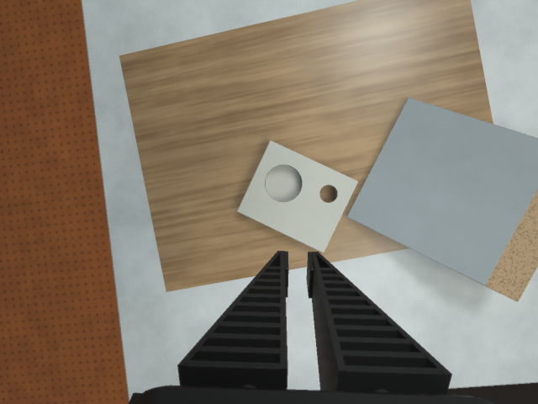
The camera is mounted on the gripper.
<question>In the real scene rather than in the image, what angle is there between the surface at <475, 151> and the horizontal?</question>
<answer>about 22°</answer>
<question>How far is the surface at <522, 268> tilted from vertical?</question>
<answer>about 90°</answer>
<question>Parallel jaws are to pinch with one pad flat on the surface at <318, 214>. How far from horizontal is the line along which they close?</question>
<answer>about 90°</answer>
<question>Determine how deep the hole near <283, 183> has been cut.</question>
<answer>about 11mm</answer>
